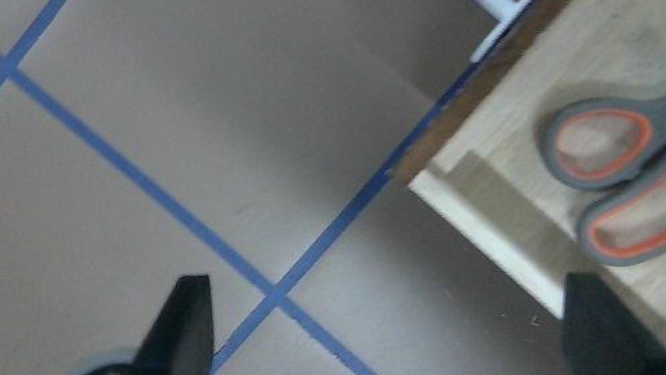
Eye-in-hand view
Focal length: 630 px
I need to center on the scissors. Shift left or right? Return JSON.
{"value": "right"}

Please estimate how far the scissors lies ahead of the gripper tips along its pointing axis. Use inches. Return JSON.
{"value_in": 6.8}

